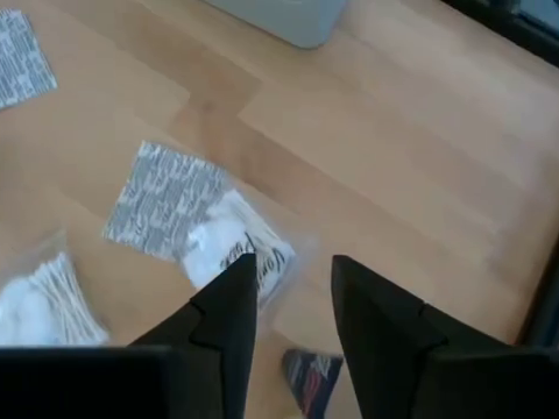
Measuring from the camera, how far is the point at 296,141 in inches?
13.81

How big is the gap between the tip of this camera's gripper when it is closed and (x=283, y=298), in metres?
0.215

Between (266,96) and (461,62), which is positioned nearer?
(266,96)

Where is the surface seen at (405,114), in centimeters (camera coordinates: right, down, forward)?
(12.2, -9.2, 37.2)

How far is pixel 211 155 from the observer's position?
337 mm

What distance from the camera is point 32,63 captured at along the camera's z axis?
33.3cm

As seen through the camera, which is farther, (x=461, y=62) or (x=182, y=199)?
(x=461, y=62)

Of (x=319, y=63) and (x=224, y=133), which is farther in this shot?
(x=319, y=63)

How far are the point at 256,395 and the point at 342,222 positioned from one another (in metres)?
0.159

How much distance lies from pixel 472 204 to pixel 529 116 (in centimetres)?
11.9

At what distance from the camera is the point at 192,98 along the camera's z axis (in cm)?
34.7

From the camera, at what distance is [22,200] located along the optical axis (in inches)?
12.02

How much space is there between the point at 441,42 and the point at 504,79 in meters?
0.075

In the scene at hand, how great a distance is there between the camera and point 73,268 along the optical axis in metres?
0.298

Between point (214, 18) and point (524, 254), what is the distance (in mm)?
370

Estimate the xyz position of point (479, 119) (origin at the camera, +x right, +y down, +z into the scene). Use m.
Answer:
(0.198, -0.090, 0.382)

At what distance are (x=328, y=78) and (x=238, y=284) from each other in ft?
1.074

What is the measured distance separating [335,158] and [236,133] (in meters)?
0.094

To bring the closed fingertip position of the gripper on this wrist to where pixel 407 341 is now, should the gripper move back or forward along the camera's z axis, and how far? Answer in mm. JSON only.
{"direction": "back", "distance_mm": 45}

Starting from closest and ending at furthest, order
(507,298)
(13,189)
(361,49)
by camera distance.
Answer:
(13,189)
(507,298)
(361,49)

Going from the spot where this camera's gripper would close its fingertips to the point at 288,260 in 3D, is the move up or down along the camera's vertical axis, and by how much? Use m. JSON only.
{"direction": "down", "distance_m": 0.025}

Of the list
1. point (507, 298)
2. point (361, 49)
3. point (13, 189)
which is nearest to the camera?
point (13, 189)

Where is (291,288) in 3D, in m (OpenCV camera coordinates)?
(0.010, 0.066, 0.320)

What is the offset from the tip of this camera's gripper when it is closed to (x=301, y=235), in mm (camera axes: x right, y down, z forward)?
(13, 5, 221)

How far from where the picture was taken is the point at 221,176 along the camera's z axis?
1.094 feet

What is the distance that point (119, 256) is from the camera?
306mm

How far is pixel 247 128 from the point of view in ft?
1.140
